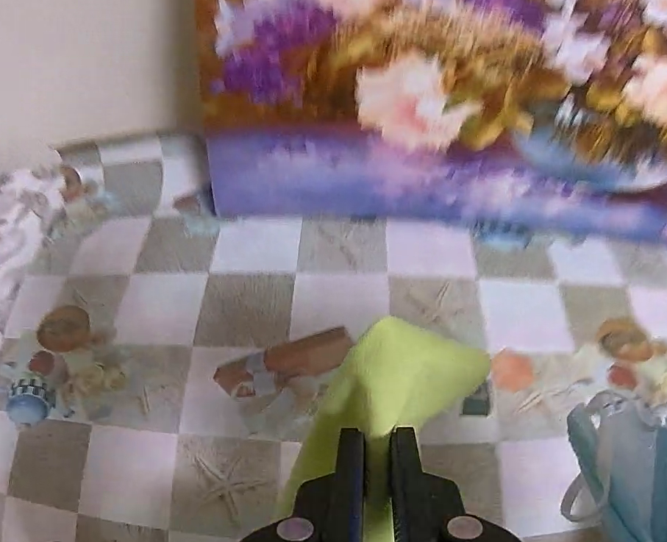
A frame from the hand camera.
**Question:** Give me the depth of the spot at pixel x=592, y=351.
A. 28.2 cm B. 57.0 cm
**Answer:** A

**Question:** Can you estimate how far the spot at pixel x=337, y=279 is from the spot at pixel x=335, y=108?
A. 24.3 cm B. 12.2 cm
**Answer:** B

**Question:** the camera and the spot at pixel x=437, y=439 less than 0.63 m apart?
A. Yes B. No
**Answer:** A

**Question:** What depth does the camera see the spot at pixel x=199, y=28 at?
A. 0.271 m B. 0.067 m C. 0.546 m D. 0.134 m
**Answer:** A

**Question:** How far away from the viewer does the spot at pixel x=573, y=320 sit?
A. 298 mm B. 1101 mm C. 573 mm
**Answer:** A

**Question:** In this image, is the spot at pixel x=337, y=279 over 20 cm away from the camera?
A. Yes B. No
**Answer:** A

